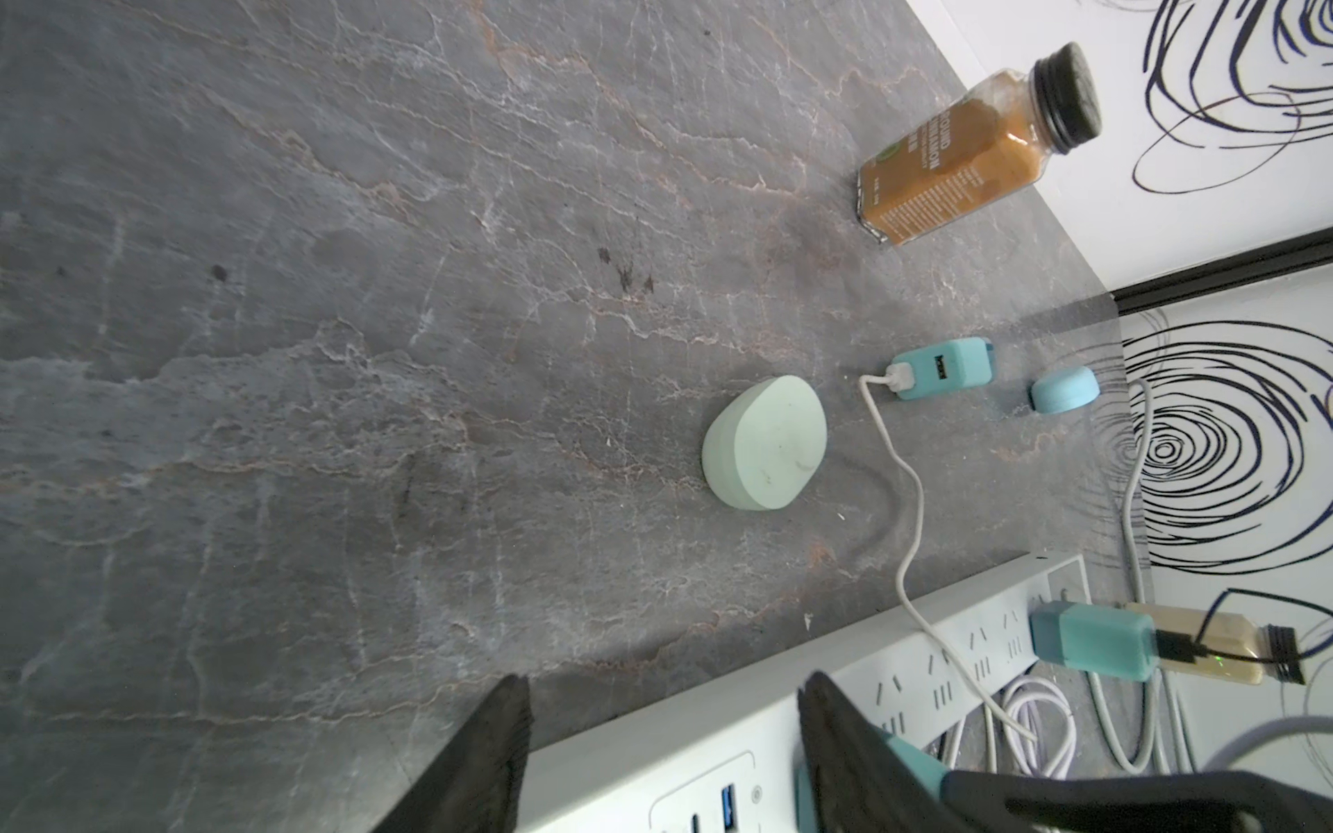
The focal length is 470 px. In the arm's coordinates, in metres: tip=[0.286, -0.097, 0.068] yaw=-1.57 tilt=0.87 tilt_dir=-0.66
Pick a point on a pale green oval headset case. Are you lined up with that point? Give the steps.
Pale green oval headset case: pixel (764, 443)
Going straight down, the gripper lands at: (544, 626)
Error right in the image: about 0.073 m
Error up in the image: about 0.056 m
Image right, in the arm's axes = (cos(yaw), sin(yaw)) = (cos(-1.57), sin(-1.57)) = (0.001, -1.000)
Image up, in the arm's axes = (-sin(yaw), cos(yaw)) = (1.000, 0.001)
Move = error right * image right + error up * image up = 0.073 * (0.001, -1.000) + 0.056 * (1.000, 0.001) = (0.056, -0.073) m
Goal = tip + move = (0.286, -0.097) + (0.056, -0.073) = (0.342, -0.170) m
Distance to move = sqrt(0.056^2 + (-0.073)^2) = 0.092 m
Lined up (within 0.02 m)? 0.092 >= 0.02, so no
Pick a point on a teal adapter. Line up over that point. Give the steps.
Teal adapter: pixel (1090, 638)
Going straight down, the gripper lands at: (544, 626)
Error right in the image: about 0.282 m
Error up in the image: about -0.032 m
Image right, in the arm's axes = (cos(yaw), sin(yaw)) = (cos(-1.57), sin(-1.57)) = (0.001, -1.000)
Image up, in the arm's axes = (-sin(yaw), cos(yaw)) = (1.000, 0.001)
Move = error right * image right + error up * image up = 0.282 * (0.001, -1.000) + (-0.032) * (1.000, 0.001) = (-0.032, -0.282) m
Goal = tip + move = (0.286, -0.097) + (-0.032, -0.282) = (0.254, -0.379) m
Distance to move = sqrt((-0.032)^2 + (-0.282)^2) = 0.284 m
Lined up to begin with (within 0.02 m)? 0.284 >= 0.02, so no
